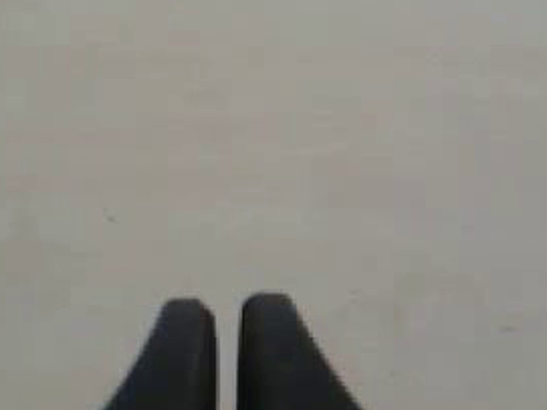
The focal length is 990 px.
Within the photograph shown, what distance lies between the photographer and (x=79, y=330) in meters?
0.350

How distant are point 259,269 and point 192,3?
0.197 m

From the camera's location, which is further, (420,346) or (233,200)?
(233,200)

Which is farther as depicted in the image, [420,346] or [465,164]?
[465,164]

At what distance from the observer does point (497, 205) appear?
0.388 metres

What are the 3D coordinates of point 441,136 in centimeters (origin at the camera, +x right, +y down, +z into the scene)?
(7.0, -2.9, 42.0)

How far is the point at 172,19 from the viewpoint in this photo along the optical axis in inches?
19.70

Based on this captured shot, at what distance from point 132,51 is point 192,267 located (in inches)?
6.01

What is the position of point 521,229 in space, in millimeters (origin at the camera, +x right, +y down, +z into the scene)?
(92, 8, 377)

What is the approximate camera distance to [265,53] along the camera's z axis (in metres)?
0.473

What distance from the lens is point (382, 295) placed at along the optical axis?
14.00 inches

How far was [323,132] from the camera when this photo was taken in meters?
0.425

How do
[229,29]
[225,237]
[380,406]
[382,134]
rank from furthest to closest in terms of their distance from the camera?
[229,29]
[382,134]
[225,237]
[380,406]

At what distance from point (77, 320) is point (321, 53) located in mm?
187

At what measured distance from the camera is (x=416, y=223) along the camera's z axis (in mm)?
382

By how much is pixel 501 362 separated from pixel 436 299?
0.032m

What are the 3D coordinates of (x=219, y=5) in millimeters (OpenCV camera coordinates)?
(-28, -104, 508)

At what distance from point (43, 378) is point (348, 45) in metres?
0.223

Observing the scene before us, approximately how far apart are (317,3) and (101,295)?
21.6 cm

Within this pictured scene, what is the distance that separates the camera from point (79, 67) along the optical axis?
47.1 centimetres

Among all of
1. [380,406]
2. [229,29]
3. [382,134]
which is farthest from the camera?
[229,29]

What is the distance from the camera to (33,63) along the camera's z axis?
0.475m
